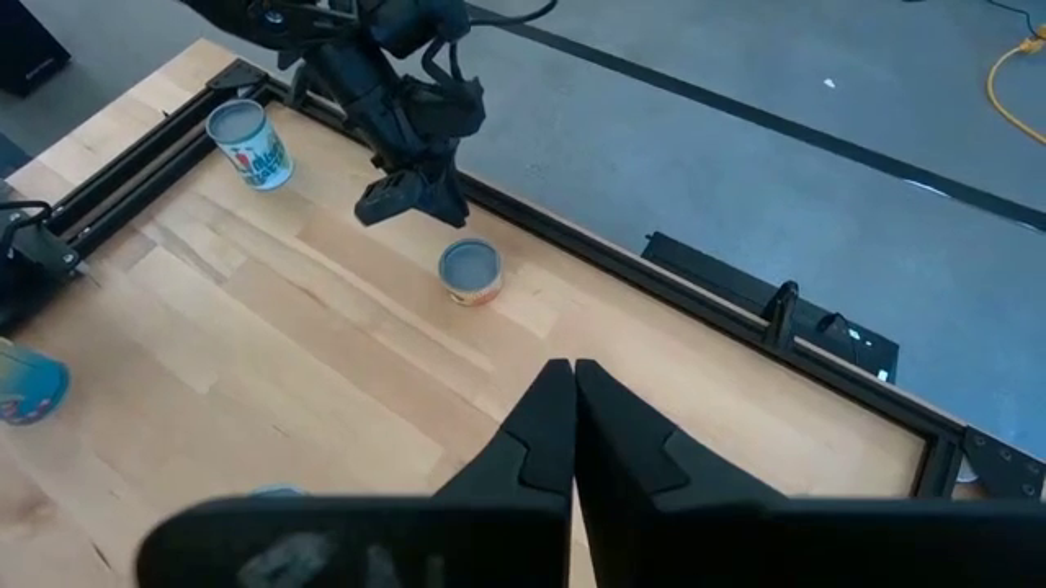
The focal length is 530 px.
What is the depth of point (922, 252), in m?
1.52
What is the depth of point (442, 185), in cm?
49.9
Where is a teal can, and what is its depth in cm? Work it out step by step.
Pixel: (35, 376)
Edges: (35, 351), (35, 422)
Size in the image = 422 - 351 = 71 px
Physical size ≈ 6.9 cm
Distance from the camera = focal length * physical size / size in the image = 530 * 6.9 / 71 = 51.5 cm
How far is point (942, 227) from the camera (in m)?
1.56
